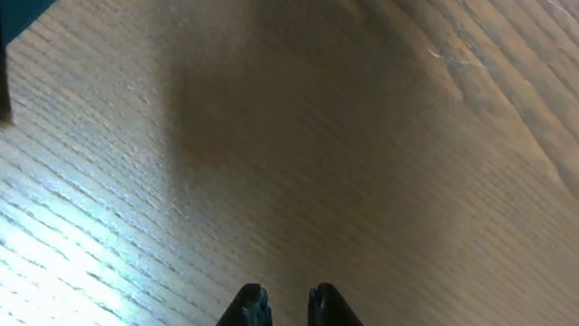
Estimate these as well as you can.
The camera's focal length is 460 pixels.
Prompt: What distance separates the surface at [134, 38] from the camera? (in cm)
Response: I'd say 16.9 centimetres.

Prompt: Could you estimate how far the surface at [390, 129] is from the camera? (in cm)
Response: 20.1 centimetres.

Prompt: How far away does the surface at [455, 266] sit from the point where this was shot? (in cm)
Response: 21.6 centimetres.

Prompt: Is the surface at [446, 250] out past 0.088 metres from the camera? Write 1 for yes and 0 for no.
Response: 1

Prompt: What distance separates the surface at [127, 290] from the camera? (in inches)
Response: Roughly 7.0 inches from the viewpoint.

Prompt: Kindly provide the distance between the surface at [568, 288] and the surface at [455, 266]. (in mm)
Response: I get 70 millimetres.

